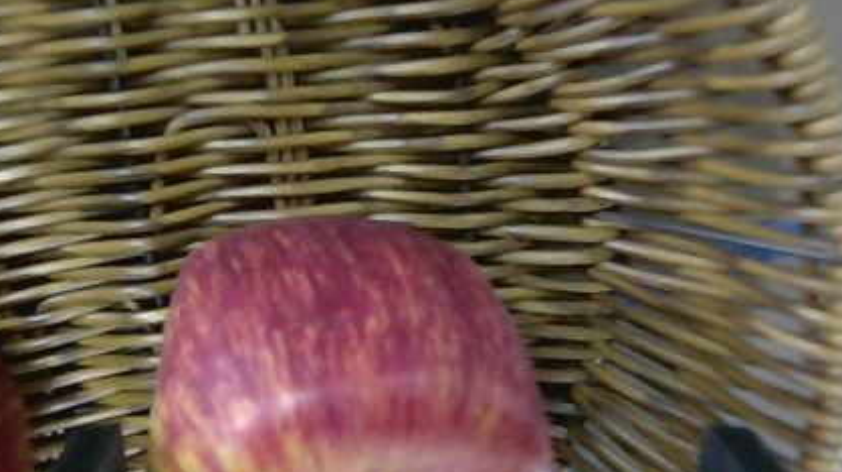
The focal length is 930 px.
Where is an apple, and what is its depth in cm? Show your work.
Position in the image: (352, 468)
Opposite edges: (152, 422), (546, 422)
Span in pixels = 546 - 152 = 394 px
True span ≈ 5.7 cm
Distance = focal length × true span / span in pixels = 930 × 5.7 / 394 = 13.5 cm
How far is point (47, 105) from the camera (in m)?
0.180
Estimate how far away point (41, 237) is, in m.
0.188
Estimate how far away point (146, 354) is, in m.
0.197
